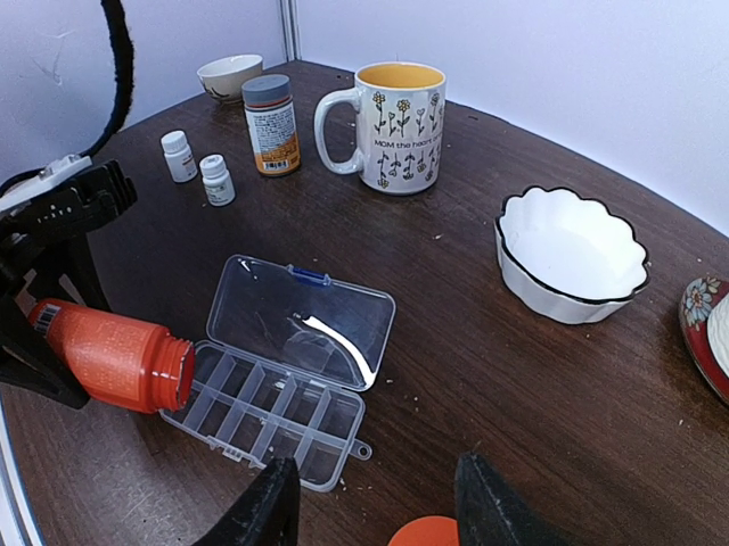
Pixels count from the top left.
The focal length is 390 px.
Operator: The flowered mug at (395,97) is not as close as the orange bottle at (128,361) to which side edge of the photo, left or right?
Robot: left
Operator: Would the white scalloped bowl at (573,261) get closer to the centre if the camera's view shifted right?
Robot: yes
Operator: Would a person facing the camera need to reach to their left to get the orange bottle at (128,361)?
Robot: no
